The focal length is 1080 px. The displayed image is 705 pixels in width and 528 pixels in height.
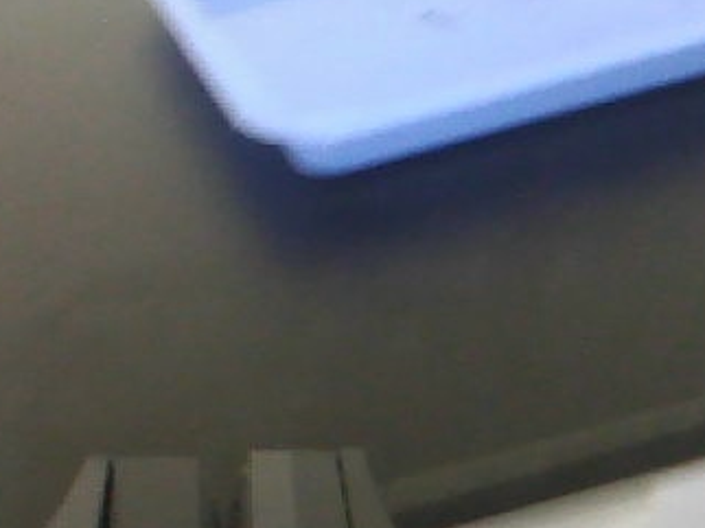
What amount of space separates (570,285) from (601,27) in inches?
7.15

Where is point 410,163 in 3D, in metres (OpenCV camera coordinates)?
(0.022, -0.038, 0.412)

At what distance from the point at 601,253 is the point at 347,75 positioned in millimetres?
157

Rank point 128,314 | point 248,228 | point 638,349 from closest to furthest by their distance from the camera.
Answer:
point 638,349 < point 128,314 < point 248,228

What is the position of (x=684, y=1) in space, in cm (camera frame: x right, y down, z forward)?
(14.6, -11.7, 50.6)

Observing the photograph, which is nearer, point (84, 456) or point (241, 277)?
point (84, 456)

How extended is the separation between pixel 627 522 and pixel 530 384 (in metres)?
0.083

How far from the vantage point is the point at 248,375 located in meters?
0.327

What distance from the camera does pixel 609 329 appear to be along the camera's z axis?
0.336 meters

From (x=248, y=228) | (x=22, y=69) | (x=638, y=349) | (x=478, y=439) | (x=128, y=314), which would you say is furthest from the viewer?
(x=22, y=69)

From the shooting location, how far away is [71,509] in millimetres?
101

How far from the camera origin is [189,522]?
101mm

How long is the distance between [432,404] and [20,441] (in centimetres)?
12.0

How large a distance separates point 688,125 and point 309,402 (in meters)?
0.195

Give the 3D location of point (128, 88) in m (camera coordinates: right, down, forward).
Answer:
(-0.101, -0.079, 0.479)

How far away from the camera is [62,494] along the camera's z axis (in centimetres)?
29.4

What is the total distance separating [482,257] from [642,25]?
180 millimetres

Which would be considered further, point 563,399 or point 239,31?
point 239,31

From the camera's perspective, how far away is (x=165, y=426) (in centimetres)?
31.2

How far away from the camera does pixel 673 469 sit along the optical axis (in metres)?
0.315

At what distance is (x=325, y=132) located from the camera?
14.99 inches

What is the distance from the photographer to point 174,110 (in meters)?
0.460

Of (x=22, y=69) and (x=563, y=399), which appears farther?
(x=22, y=69)
